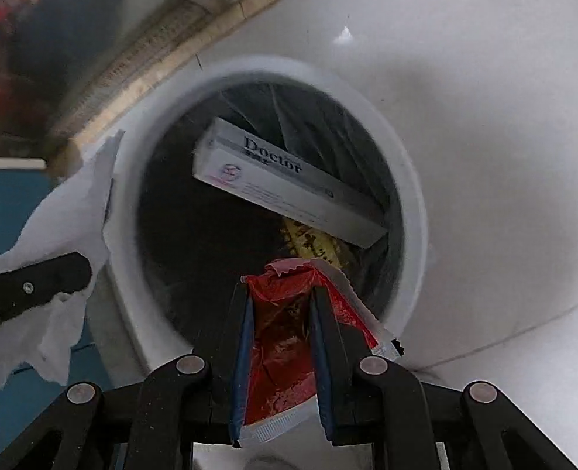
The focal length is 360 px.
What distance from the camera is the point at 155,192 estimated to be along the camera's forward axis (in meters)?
0.286

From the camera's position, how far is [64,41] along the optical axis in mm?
436

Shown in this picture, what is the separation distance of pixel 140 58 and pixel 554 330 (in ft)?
2.573

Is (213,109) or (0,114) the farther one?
(0,114)

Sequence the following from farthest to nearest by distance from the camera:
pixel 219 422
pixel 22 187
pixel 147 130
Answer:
pixel 22 187 → pixel 147 130 → pixel 219 422

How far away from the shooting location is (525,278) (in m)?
0.383

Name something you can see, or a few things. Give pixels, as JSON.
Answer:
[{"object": "red sauce packet", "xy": [280, 333]}, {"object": "long white box", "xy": [283, 187]}, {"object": "white bin", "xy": [405, 181]}]

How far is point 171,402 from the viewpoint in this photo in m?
0.067

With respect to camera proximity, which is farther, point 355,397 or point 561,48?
point 561,48

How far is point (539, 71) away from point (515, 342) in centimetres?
34.7

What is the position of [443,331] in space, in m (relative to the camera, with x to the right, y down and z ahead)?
(0.200, 0.129, 0.430)

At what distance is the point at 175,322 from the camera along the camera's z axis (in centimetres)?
29.5

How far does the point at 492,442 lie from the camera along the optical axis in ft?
0.175

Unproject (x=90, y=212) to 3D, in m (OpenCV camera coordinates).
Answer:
(-0.128, -0.012, 0.208)

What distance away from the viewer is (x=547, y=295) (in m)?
0.372

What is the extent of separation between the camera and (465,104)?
15.21 inches

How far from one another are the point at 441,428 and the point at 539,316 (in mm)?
432

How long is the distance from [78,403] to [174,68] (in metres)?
0.594
